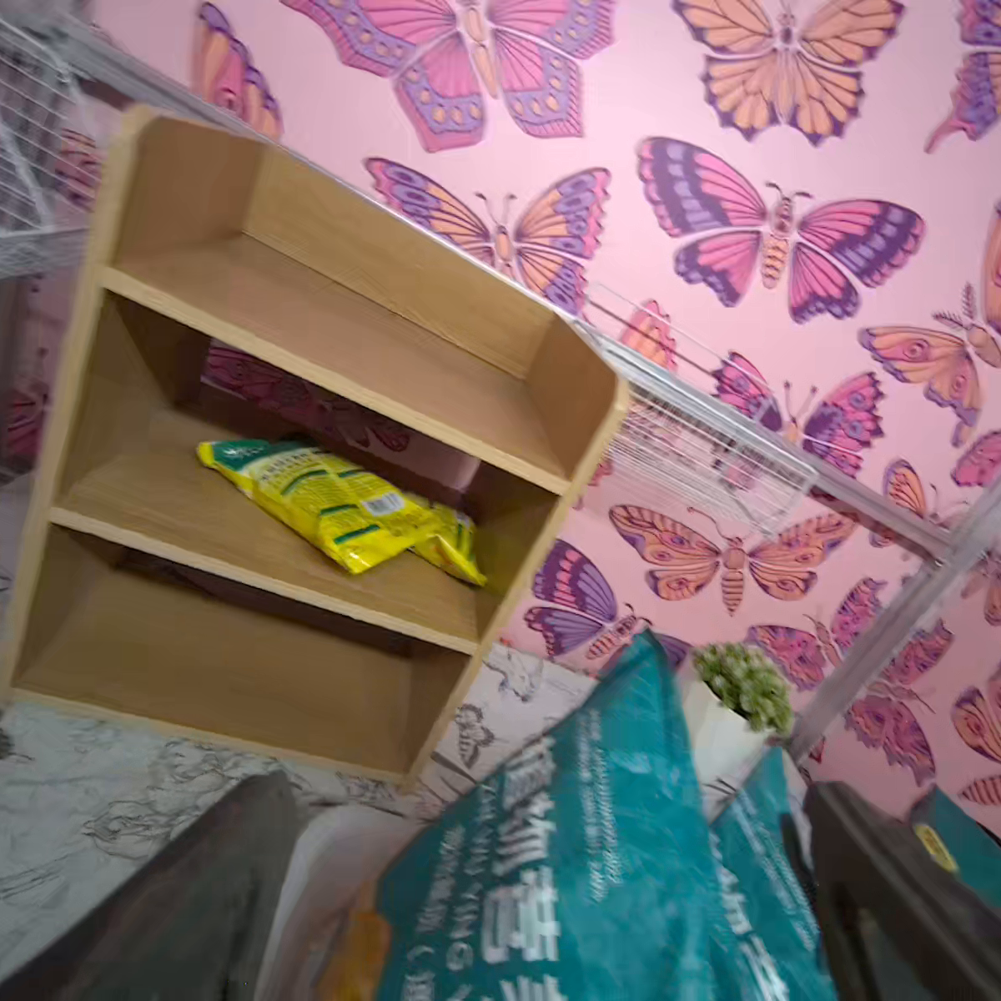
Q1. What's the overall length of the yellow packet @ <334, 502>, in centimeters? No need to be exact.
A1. I'd put the yellow packet @ <334, 502> at 16 cm.

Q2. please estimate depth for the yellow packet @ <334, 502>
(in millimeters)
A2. The depth is 440 mm.

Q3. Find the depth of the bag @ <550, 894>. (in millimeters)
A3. Roughly 219 mm from the viewpoint.

